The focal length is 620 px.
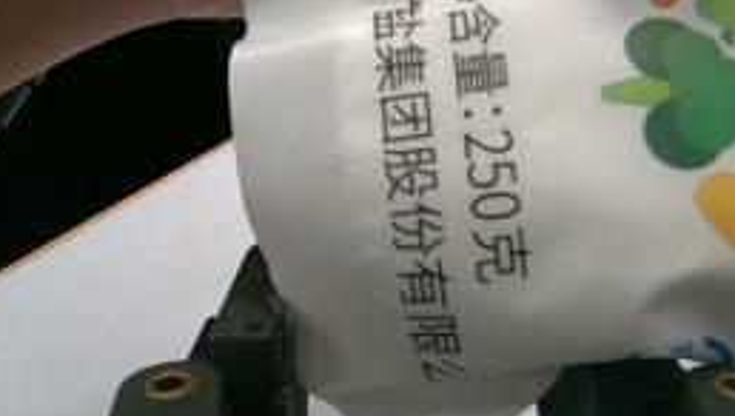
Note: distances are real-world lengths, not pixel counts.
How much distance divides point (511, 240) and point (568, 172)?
1.0 centimetres

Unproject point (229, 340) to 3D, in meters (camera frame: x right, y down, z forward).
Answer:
(-0.017, 0.016, 0.075)

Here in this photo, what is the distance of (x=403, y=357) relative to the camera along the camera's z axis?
8.2 cm

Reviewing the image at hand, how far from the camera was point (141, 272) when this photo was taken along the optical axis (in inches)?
13.48

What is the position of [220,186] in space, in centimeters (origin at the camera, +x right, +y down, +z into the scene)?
(-10.1, -1.4, 42.5)

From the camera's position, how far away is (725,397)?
0.07 metres

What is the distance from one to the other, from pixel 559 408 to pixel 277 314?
45 mm

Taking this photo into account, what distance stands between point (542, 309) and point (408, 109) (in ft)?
0.10

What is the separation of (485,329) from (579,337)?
0.01 metres

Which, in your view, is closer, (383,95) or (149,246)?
(383,95)

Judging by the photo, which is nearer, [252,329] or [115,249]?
[252,329]

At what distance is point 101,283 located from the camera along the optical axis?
1.113ft

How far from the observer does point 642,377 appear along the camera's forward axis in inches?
3.05

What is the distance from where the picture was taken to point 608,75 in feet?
0.24

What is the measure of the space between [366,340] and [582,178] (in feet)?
0.11

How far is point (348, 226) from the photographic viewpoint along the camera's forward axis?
77 mm

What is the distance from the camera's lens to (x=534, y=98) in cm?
7.3

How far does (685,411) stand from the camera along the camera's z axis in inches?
2.79

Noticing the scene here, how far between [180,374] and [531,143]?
1.96 inches

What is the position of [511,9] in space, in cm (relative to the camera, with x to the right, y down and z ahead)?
(1.7, -2.3, 7.5)

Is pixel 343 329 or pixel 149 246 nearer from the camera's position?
pixel 343 329
